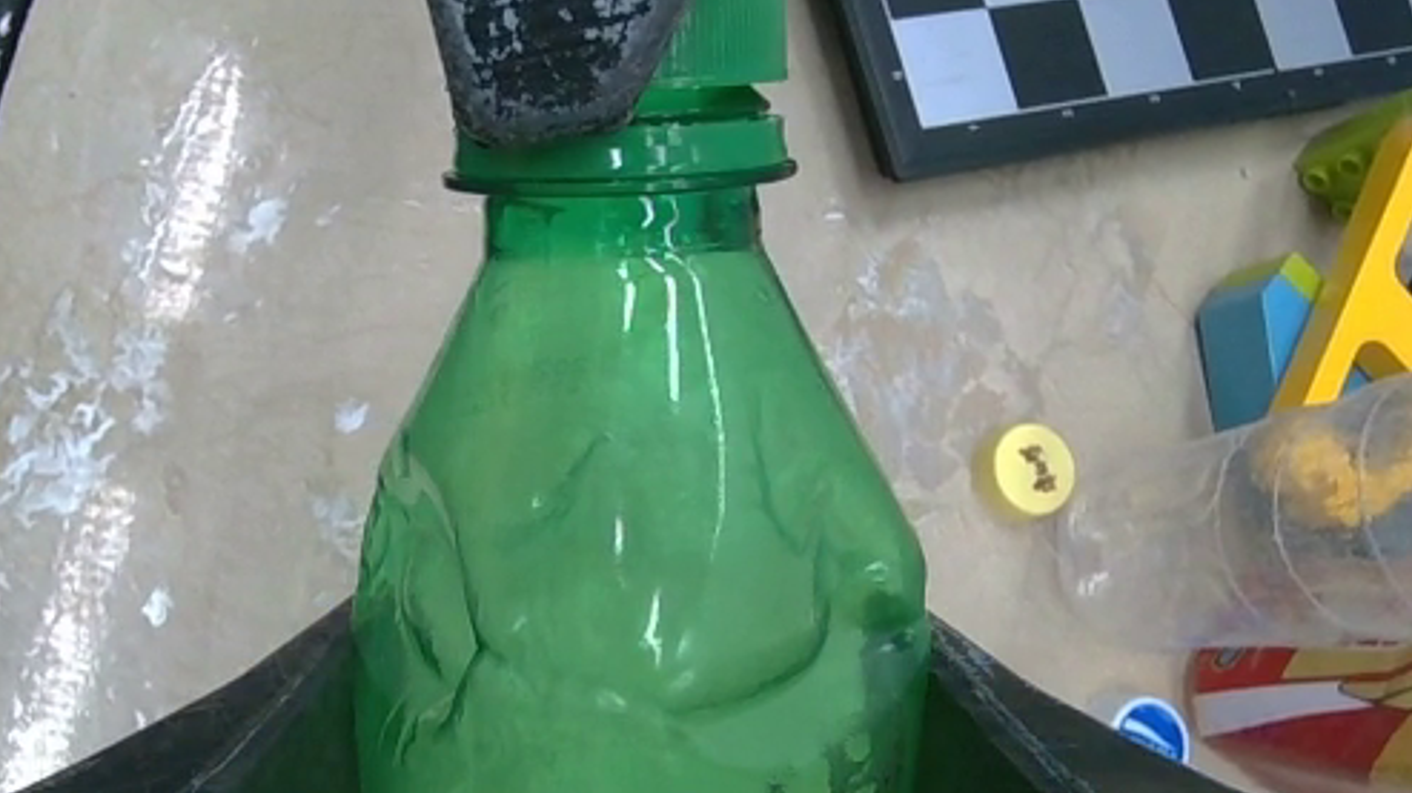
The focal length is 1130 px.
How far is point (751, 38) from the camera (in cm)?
9.3
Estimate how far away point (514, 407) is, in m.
0.097
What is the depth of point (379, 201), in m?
0.320
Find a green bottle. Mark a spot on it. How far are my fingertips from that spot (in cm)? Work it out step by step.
Where the fingertips would meet: pixel (639, 622), depth ≈ 14.9 cm
Green bottle: pixel (628, 728), depth ≈ 9.4 cm
Forward = object depth - fingertip depth = 9.4 - 14.9 = -5.5 cm
Right of the fingertips ≈ 0.0 cm
Down from the fingertips ≈ 0.2 cm
Total distance = √(forward² + right² + down²) = √((-5.5)² + 0.0² + 0.2²) = 5.5 cm
